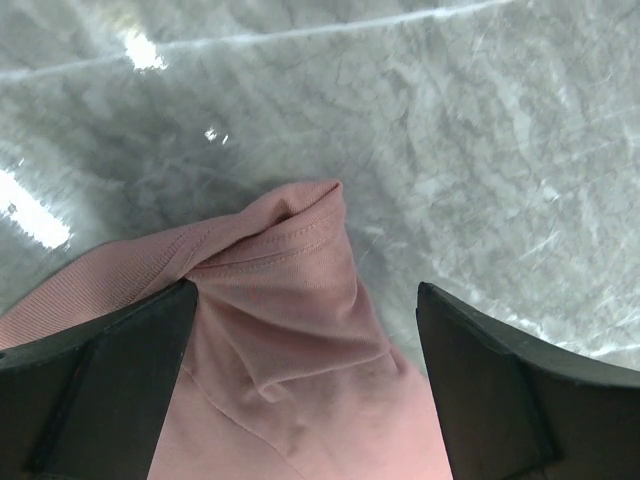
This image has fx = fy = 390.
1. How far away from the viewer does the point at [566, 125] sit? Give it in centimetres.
19.3 cm.
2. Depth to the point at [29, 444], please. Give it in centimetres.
6.8 cm.
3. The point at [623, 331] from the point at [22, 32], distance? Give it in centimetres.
35.8 cm.
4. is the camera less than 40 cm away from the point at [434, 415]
Yes.
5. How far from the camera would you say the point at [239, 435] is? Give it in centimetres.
17.7 cm.
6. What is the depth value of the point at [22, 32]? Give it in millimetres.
112 mm.
